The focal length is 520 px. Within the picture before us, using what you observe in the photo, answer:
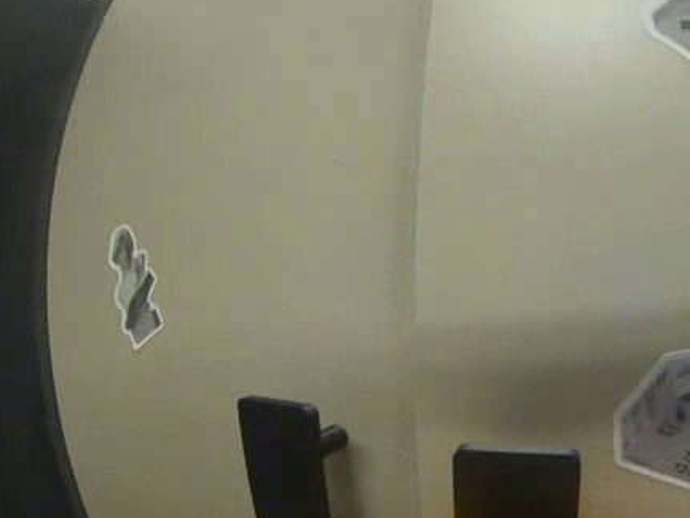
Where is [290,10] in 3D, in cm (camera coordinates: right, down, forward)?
(-3.2, -12.1, 20.1)

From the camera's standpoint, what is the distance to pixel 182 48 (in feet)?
0.775

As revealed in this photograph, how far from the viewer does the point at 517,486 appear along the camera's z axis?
103 mm

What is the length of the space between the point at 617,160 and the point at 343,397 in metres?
0.121

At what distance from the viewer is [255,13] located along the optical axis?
0.697ft

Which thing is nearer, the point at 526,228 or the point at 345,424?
the point at 526,228

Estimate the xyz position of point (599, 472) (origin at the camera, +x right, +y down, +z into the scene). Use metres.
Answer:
(0.070, 0.070, 0.123)

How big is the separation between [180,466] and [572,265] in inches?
7.50

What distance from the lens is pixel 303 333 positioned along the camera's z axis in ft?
0.583

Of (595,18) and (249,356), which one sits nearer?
(595,18)

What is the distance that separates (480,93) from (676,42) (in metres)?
0.064

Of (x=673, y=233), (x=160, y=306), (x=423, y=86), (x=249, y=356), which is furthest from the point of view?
(x=160, y=306)

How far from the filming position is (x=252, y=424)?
0.492 ft

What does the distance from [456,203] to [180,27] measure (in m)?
0.197

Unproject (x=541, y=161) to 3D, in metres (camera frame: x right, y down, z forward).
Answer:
(0.055, -0.033, 0.140)

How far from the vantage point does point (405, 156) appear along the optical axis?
164 mm

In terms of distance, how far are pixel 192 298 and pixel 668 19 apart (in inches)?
8.13

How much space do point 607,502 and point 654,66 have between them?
0.497 ft

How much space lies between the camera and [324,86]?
0.185 metres

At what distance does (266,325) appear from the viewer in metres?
0.186

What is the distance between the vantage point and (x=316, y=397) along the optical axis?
0.174m

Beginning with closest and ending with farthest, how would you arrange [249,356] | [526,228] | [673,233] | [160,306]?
[673,233] < [526,228] < [249,356] < [160,306]

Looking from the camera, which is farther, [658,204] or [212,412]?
[212,412]
